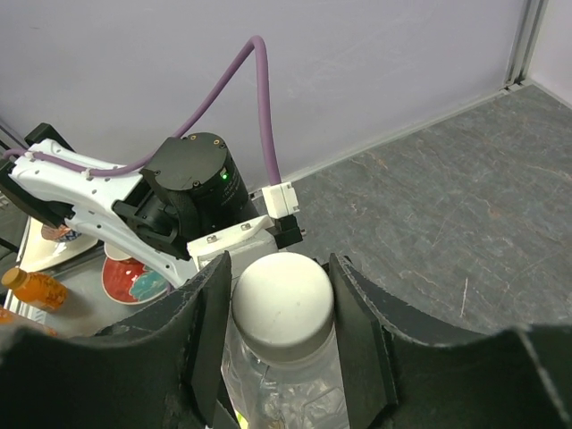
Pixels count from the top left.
Question: Depth comparison between the point at <45, 100> and the point at <459, 17>: which is farther? Tell me briefly.
Answer: The point at <459, 17> is the farther one.

Question: Would the point at <127, 79> be more than 20 in from the camera in this shot?
Answer: yep

Question: Find the depth of the point at <402, 45>. Tell me briefly.
Answer: It's about 27.4 in away.

Question: What's the distance to the point at <331, 93> from the camera position? Tell me briefly.
Answer: It's 28.9 in away.

Question: How much distance separates the camera from the point at <456, 273>? Tell me briefly.
Answer: It's 22.3 in away.

Question: Camera-to-point at <101, 252> range? Tell me briefly.
Answer: I'd say 32.0 in.

